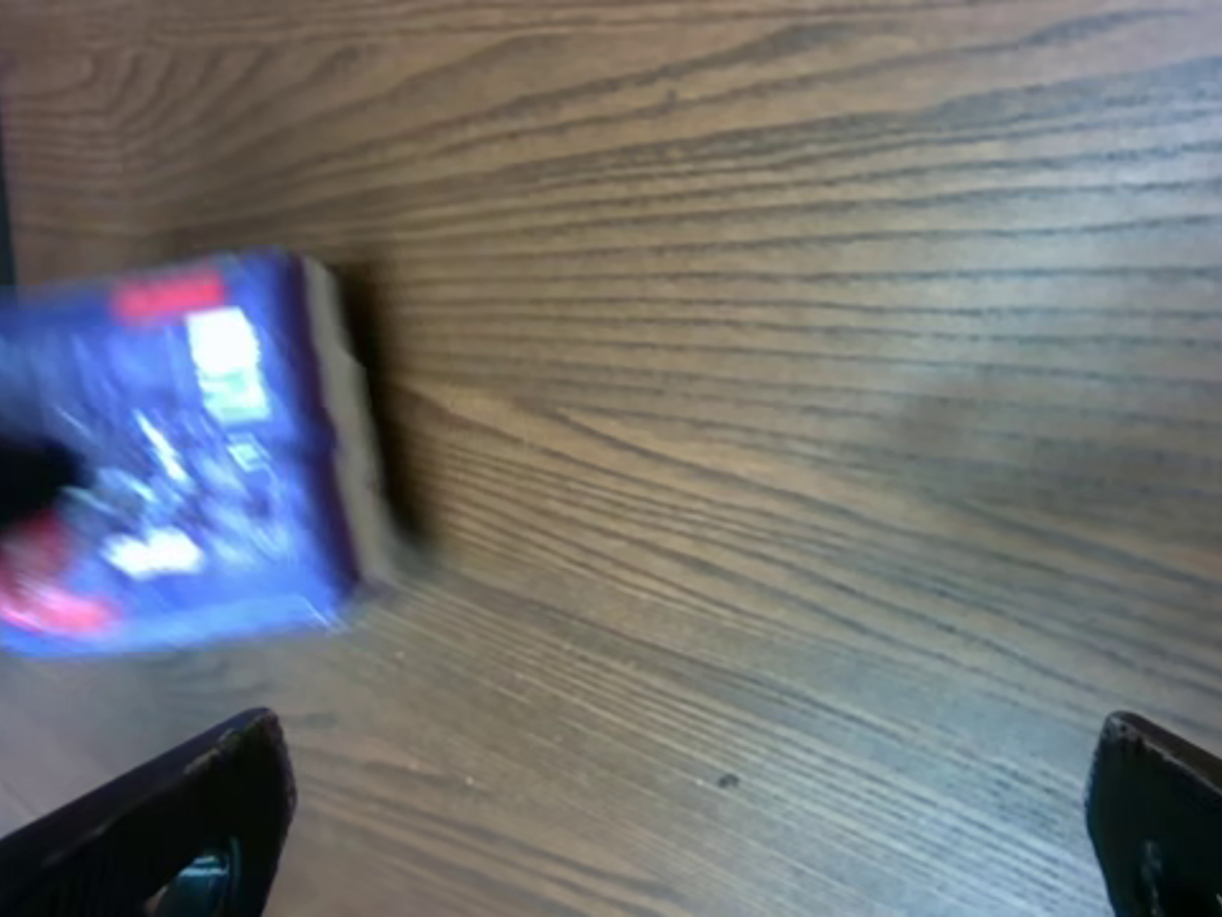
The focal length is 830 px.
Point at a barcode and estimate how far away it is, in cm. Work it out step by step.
Pixel: (225, 347)
Opposite edges: (218, 309), (236, 422)
Span in the image = √((236 - 218)² + (422 - 309)²) = 114 px
Real span ≈ 3.8 cm
Depth = focal length · real span / span in the image = 830 · 3.8 / 114 = 27.7 cm
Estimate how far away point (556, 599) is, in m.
0.297
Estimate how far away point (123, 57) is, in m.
0.377
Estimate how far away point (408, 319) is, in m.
0.311
